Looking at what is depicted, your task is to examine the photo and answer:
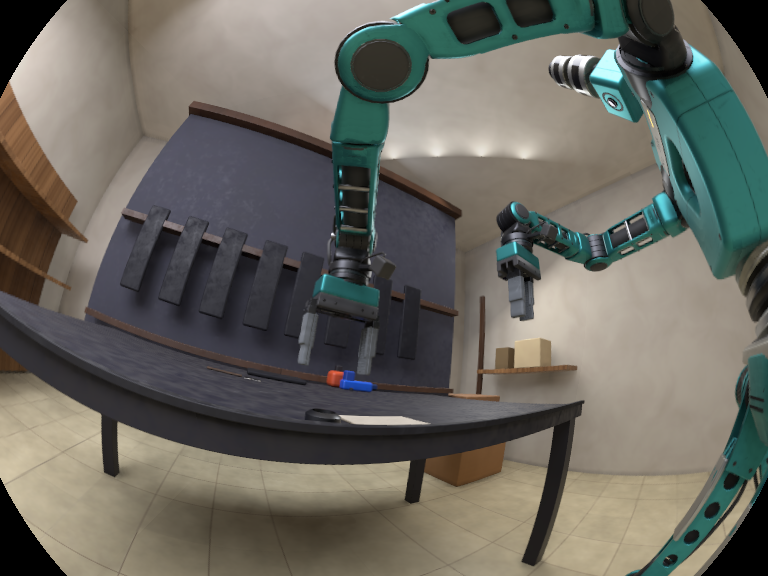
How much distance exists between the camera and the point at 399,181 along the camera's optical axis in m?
2.058

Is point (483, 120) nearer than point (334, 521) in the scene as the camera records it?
No

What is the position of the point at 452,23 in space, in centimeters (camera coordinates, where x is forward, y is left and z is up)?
(13.3, -5.9, 22.9)

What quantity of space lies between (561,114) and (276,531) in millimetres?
3119

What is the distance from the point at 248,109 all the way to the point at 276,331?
1901 millimetres

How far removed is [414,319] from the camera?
1.722 metres

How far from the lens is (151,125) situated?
1559mm

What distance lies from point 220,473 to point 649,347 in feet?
10.561

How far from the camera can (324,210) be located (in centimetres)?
172.6

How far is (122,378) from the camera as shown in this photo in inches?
7.06

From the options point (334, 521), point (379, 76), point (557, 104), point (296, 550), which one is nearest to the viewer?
point (379, 76)

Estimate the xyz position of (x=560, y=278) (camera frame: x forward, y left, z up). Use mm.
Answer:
(2211, -1802, 97)

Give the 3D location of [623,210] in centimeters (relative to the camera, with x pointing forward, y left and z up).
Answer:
(163.5, -229.4, 74.2)

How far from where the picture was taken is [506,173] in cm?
210.2

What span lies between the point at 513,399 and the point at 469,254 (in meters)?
2.083

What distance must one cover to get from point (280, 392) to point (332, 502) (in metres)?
1.108

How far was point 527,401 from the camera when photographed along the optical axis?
2154 mm

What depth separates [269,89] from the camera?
148.0 cm

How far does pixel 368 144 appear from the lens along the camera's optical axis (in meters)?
0.257

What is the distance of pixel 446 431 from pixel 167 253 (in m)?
1.619

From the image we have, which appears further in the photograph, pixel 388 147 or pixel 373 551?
pixel 388 147

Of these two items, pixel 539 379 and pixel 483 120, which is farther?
pixel 539 379

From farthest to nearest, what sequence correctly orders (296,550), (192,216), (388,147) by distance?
(388,147), (192,216), (296,550)
